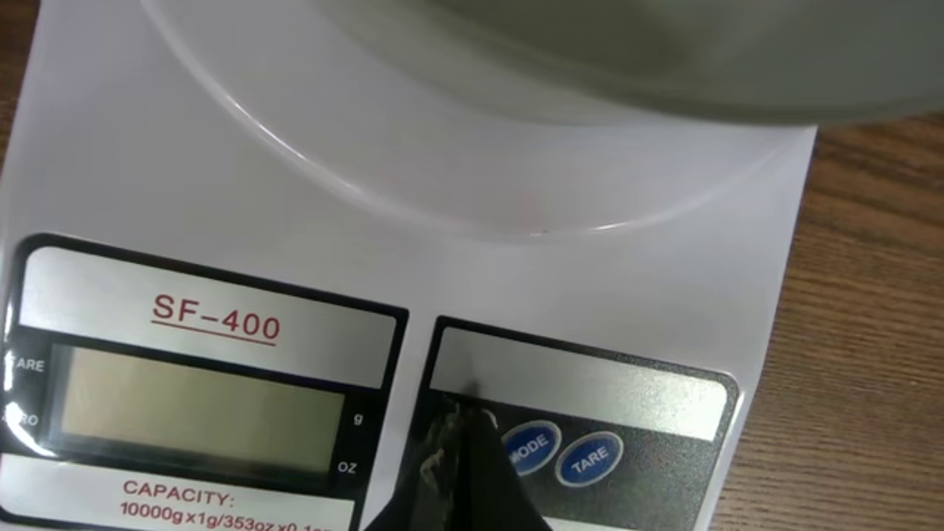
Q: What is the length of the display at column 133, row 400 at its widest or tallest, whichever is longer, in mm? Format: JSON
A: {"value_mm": 51}
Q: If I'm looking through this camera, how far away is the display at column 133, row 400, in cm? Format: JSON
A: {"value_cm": 8.9}
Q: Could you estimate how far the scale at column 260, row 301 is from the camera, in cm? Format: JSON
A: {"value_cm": 9.0}
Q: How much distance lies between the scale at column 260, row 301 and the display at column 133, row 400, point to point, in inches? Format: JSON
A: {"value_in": 1.2}
